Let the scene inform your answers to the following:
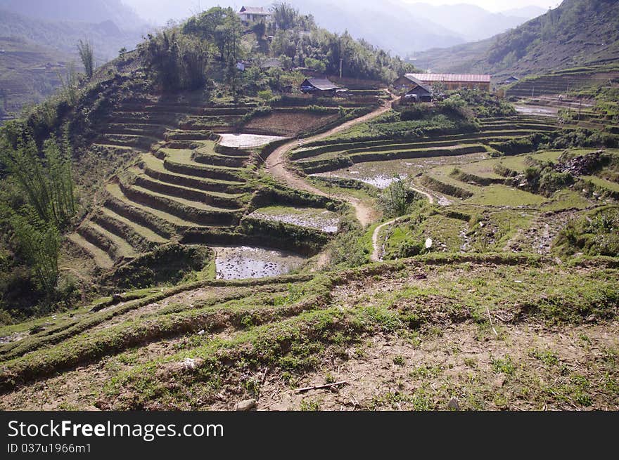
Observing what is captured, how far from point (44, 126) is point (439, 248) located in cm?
5217

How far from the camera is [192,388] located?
27.9 ft

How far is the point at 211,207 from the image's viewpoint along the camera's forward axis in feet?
98.4

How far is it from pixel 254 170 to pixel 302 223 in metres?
9.63

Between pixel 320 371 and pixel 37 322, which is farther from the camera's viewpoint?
pixel 37 322

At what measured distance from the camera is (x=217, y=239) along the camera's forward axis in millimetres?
27562

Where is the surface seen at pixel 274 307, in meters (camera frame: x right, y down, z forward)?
(-1.05, 2.33, 12.02)

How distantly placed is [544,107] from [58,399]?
70198mm

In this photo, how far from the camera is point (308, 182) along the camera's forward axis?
113ft

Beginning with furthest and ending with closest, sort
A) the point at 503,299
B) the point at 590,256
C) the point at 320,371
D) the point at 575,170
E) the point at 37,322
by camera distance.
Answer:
the point at 575,170 → the point at 37,322 → the point at 590,256 → the point at 503,299 → the point at 320,371

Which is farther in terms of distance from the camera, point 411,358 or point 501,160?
point 501,160

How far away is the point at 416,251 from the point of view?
17391 millimetres

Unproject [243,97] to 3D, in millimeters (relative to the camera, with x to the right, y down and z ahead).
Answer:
(-8494, -17171, 51531)

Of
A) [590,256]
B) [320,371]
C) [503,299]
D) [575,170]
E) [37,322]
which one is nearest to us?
[320,371]

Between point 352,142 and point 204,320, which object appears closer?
point 204,320

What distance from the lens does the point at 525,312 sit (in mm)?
10711

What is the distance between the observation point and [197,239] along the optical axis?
27.5m

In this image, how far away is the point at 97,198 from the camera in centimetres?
3572

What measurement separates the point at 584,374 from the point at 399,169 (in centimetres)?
3122

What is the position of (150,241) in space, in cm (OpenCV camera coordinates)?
(-1068, 81, 2688)

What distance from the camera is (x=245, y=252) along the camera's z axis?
1040 inches

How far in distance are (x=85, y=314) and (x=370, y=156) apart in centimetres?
3032
